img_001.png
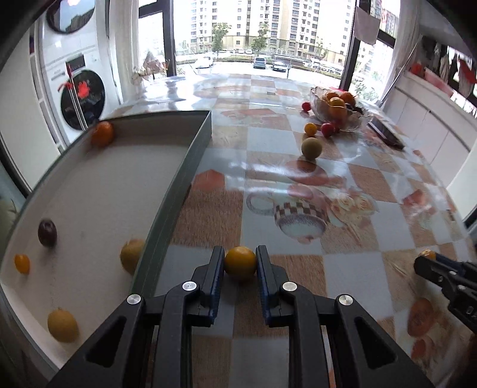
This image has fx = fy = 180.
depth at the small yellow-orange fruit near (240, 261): 10.4 cm
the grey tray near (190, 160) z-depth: 15.9 cm
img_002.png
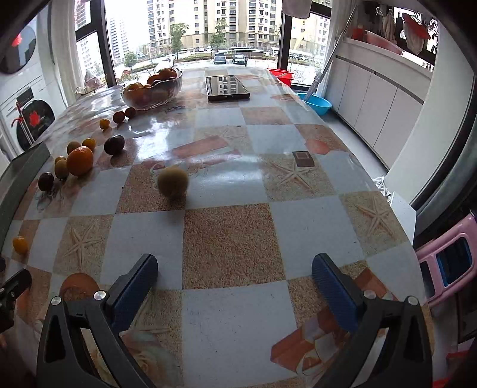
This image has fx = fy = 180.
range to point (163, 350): 7.5 cm
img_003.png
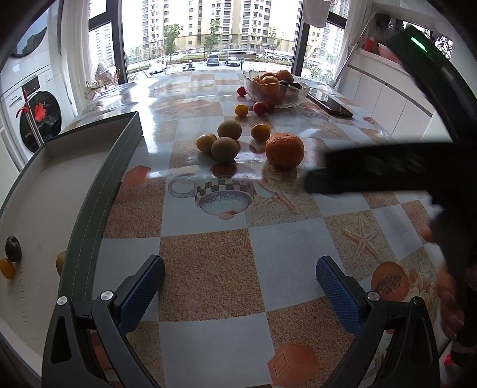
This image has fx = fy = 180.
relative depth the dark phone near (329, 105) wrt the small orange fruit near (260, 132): 12.6 cm
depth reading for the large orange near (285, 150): 16.3 cm
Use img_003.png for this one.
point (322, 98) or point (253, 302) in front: point (253, 302)
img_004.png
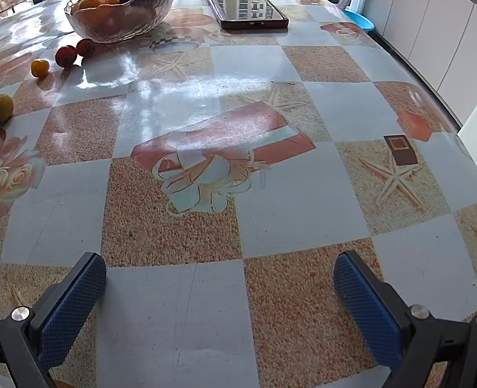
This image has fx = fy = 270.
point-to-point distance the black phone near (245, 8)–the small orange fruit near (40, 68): 23.3 cm
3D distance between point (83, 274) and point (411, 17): 172.1 cm
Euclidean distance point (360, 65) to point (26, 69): 34.6 cm
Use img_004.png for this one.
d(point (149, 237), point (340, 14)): 35.3 cm
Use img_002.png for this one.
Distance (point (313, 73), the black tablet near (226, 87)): 192.8 cm
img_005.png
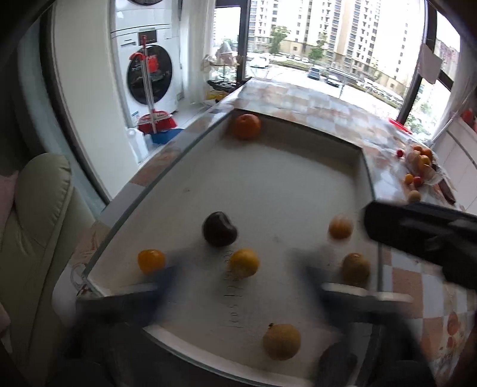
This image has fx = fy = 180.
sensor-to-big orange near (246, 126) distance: 24.1 cm
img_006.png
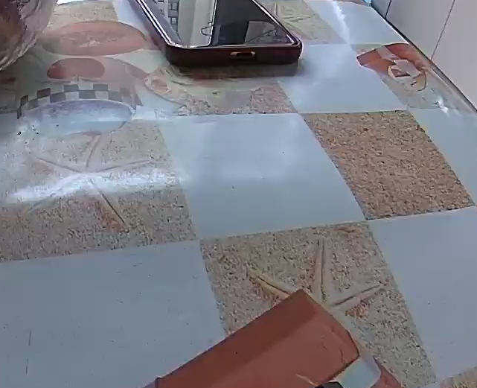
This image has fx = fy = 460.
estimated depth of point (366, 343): 13.3 cm
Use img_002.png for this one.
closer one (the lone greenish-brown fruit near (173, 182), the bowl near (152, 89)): the lone greenish-brown fruit
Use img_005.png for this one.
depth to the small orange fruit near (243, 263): 10.5 cm
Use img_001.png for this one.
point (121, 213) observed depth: 14.2 cm
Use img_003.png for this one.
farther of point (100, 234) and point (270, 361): point (100, 234)
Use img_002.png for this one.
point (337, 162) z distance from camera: 17.4 cm
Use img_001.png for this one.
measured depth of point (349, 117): 24.4 cm
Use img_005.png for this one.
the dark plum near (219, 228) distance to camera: 13.6 cm
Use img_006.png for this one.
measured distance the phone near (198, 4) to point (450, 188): 16.4 cm
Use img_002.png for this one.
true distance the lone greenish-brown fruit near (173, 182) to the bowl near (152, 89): 22.2 cm
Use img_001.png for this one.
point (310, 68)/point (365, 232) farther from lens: point (310, 68)
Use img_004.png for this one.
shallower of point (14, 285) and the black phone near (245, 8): point (14, 285)
